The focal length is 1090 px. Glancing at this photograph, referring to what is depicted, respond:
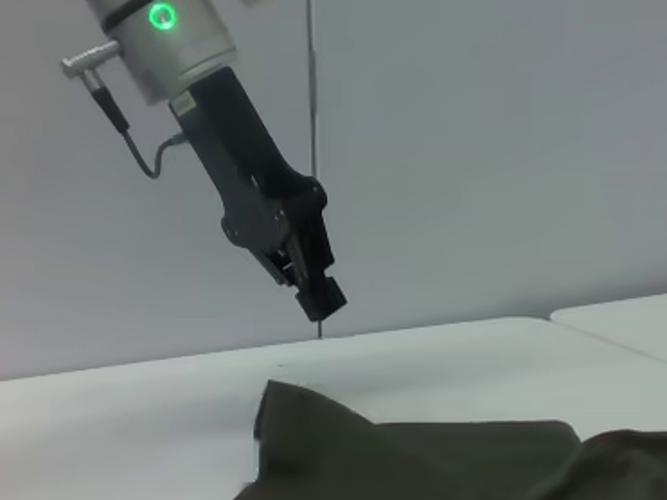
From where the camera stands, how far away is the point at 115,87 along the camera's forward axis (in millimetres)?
790

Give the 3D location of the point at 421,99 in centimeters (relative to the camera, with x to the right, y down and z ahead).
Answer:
(7.2, -12.3, 88.6)

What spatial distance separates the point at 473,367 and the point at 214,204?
232 millimetres

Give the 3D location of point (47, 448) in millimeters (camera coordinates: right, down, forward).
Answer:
(-168, 117, 653)

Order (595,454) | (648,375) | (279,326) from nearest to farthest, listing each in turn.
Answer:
(595,454)
(648,375)
(279,326)

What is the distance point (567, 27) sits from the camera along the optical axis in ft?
3.037

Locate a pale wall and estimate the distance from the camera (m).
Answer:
(533, 62), 0.918 m

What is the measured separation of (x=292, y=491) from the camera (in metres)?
0.554

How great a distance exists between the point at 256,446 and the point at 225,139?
0.614 ft

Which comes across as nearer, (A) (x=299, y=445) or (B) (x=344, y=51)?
(A) (x=299, y=445)

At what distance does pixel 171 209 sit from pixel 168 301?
7.0cm

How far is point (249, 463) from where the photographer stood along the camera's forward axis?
61.9 cm

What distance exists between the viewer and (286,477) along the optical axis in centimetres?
57.6

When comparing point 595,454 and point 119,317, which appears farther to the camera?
point 119,317

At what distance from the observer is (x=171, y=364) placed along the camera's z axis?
32.49 inches

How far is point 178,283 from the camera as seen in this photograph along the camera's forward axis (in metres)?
0.835

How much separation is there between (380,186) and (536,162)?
0.149 metres

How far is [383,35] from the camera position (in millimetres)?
863
